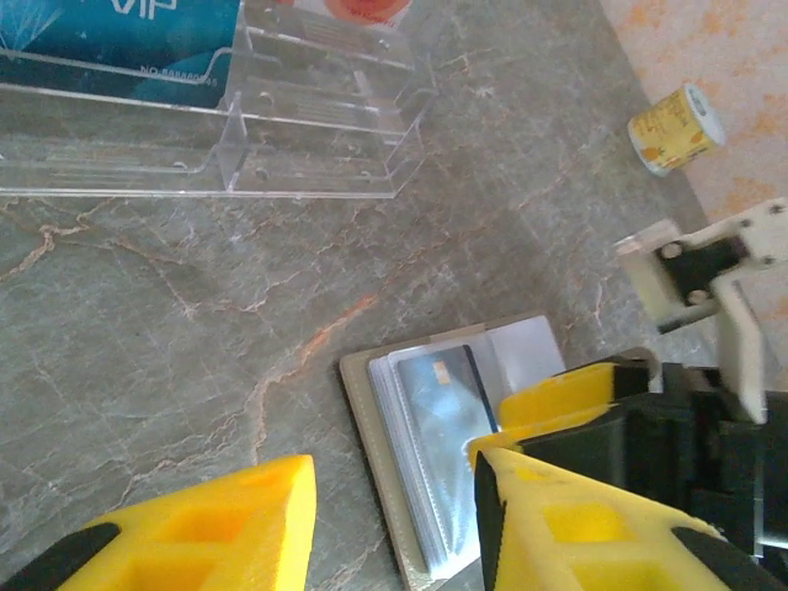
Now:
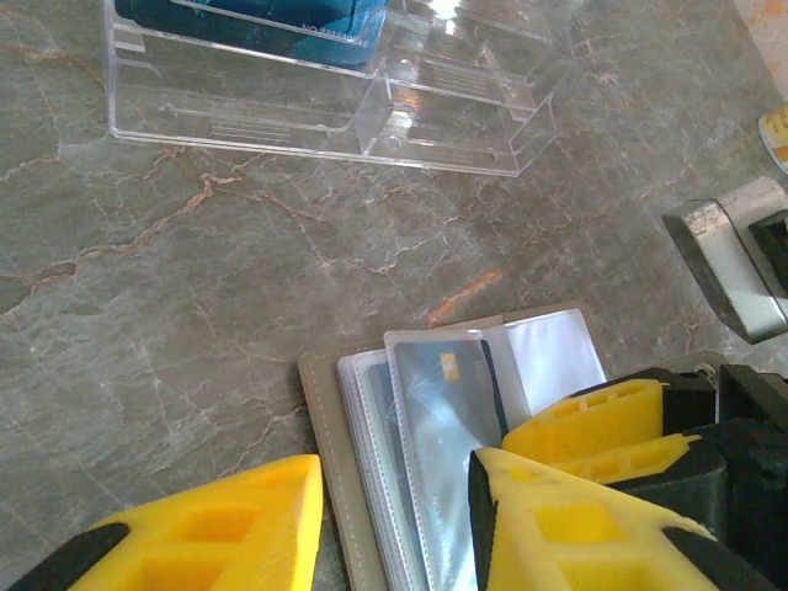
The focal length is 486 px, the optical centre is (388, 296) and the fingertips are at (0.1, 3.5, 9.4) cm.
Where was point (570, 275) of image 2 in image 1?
[449, 291]
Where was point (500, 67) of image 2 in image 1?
[367, 93]
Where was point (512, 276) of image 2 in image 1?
[390, 299]
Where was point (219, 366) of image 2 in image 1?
[69, 432]
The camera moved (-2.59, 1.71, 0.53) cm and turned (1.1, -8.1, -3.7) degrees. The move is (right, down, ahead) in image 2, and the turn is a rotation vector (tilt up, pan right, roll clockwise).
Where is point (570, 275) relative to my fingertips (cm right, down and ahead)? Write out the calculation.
Same point in image 1: (449, 291)
Lens distortion: small
Without the rotation = (449, 291) rotated by (-1.1, 8.1, 3.7) degrees = (520, 307)
Parallax in x = 520 - 570 = -50 px
Pixels from centre = 520 - 388 = 132 px
Depth = (focal length * move right - pixels from centre * move ahead) / parallax = (486 * (-2.59) - 132 * 0.53) / (-50) = (-1258.74 - 69.96) / (-50) = -1328.7 / (-50) = 26.6 cm
Right of the camera = (x - centre x) * depth / focal length = (570 - 388) * 26.6 / 486 = 10.0 cm
Down from the camera = (y - centre y) * depth / focal length = (275 - 296) * 26.6 / 486 = -1.1 cm
From the fingertips = (right, down, depth) - fingertips = (10.0, -1.1, 26.6) - (0.1, 3.5, 9.4) = (9.9, -4.6, 17.2) cm
If I closed now, would that point be between the fingertips? no
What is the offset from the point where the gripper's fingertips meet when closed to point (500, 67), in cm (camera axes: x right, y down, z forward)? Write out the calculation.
Same point in image 1: (367, 93)
Lens distortion: small
Without the rotation = (367, 93) rotated by (-1.1, 8.1, 3.7) degrees = (449, 104)
Parallax in x = 449 - 500 = -51 px
Pixels from centre = 449 - 388 = 61 px
Depth = (focal length * move right - pixels from centre * move ahead) / parallax = (486 * (-2.59) - 61 * 0.53) / (-51) = (-1258.74 - 32.33) / (-51) = -1291.07 / (-51) = 25.3 cm
Right of the camera: about 5.9 cm
Down from the camera: about -12.1 cm
From the fingertips = (right, down, depth) - fingertips = (5.9, -12.1, 25.3) - (0.1, 3.5, 9.4) = (5.8, -15.6, 15.9) cm
If I closed now, would that point be between the fingertips? no
